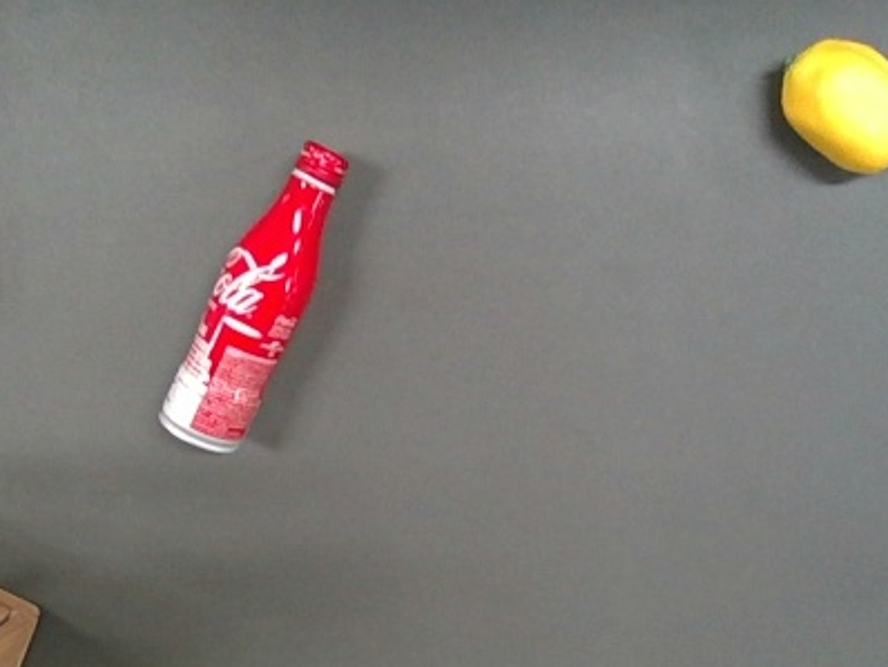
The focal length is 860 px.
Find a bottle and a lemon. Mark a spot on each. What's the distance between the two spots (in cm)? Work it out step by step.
Bottle: pixel (262, 293), depth ≈ 49.0 cm
Lemon: pixel (846, 97), depth ≈ 45.3 cm
Gap in the image plane ≈ 33.1 cm
Depth gap = 49.0 - 45.3 = 3.7 cm
Total distance = √(gap in the image plane² + depth gap²) = √(33.1² + 3.7²) = 33.3 cm
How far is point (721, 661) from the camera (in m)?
0.58
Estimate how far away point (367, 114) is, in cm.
50.6
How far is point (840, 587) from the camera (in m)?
0.56
